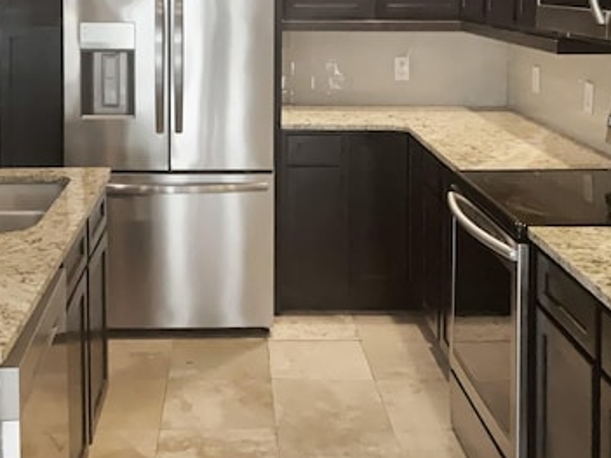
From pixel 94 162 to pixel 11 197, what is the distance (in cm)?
134

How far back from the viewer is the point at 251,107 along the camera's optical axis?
550 centimetres

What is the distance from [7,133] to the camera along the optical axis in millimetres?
5623

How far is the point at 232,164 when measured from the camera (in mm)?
5540

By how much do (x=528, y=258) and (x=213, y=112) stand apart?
243cm

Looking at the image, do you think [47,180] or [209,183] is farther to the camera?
[209,183]

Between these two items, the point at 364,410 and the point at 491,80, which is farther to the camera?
the point at 491,80

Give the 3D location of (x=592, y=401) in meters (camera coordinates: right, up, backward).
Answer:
(0.62, -0.37, -2.81)

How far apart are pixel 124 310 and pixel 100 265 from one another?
53.2 inches

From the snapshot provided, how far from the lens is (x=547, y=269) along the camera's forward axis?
3.21m

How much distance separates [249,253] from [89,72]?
3.37ft

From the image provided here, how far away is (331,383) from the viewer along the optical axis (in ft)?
16.4

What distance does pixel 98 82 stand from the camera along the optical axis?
5.50 m

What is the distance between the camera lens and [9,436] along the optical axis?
235 centimetres

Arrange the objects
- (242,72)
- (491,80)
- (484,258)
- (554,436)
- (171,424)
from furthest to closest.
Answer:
(491,80), (242,72), (171,424), (484,258), (554,436)

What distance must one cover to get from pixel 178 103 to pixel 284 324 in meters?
1.12

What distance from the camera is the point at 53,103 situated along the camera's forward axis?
5603mm

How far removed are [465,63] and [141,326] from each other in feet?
6.97

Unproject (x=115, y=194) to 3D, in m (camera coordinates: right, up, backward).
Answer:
(-0.81, 0.15, -5.51)

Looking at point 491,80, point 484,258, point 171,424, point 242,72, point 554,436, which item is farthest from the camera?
point 491,80

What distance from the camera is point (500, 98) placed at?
6.47 metres

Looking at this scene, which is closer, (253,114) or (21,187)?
(21,187)

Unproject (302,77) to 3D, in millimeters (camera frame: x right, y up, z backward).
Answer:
(-17, 749, -6402)
